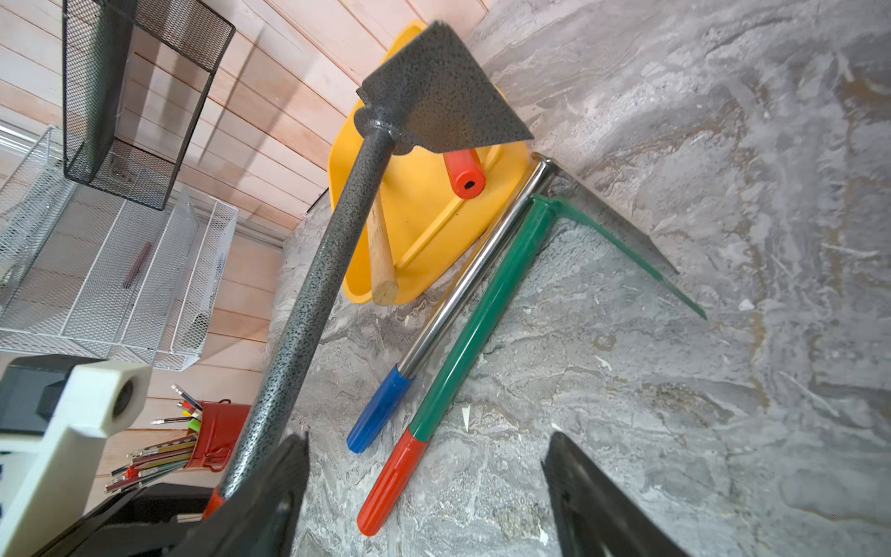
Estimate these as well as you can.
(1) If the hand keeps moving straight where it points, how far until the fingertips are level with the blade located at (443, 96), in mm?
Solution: About 140 mm.
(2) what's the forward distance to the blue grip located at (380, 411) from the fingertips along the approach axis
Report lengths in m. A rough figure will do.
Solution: About 0.18 m.
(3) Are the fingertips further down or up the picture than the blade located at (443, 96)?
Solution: Down.
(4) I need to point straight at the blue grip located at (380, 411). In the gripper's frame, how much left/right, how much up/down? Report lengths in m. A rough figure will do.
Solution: Left by 0.06 m, down by 0.20 m.
